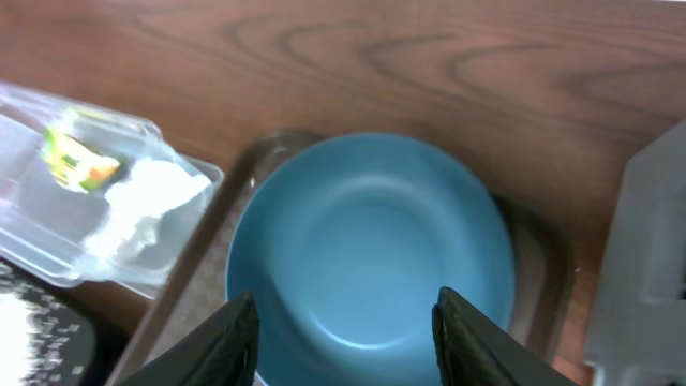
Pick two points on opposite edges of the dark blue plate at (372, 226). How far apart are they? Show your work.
True span ≈ 20.1 cm
Edges: (229, 260), (512, 260)
Apparent span = 512 − 229 = 283 px
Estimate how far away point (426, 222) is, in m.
0.284
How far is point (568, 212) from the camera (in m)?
0.264
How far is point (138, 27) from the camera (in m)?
0.508
